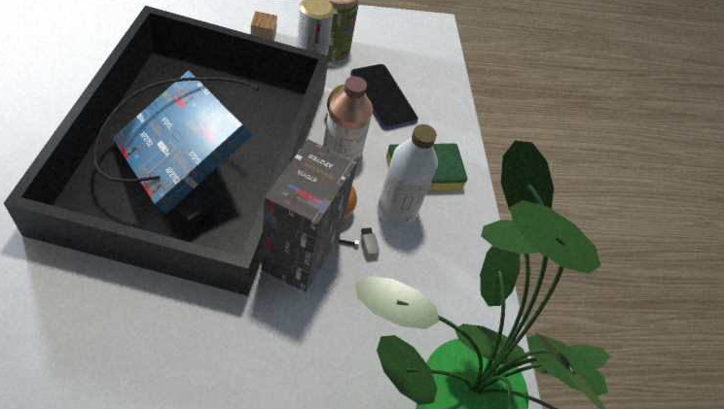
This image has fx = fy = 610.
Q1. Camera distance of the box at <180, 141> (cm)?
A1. 79.8 cm

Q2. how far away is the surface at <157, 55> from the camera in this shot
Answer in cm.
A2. 100.5 cm

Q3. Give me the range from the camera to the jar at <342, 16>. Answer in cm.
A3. 98.3 cm

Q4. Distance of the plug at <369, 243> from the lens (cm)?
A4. 84.7 cm

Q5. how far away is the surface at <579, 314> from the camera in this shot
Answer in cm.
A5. 178.3 cm

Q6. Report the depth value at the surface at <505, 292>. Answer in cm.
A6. 59.5 cm

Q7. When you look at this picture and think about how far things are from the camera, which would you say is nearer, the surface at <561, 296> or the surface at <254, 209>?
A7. the surface at <254, 209>

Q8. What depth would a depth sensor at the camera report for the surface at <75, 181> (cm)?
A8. 84.6 cm

